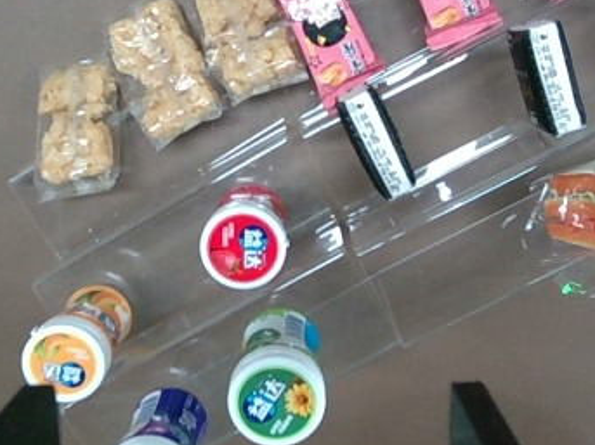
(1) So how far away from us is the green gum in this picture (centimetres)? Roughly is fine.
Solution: 38 centimetres
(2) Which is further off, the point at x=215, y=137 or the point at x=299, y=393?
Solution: the point at x=215, y=137
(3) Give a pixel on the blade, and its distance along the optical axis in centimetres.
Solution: blade not visible
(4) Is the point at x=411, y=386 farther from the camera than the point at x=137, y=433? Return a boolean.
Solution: true
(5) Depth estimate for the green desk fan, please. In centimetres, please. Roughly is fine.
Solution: not in view
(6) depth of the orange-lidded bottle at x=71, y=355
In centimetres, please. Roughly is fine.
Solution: 44 centimetres
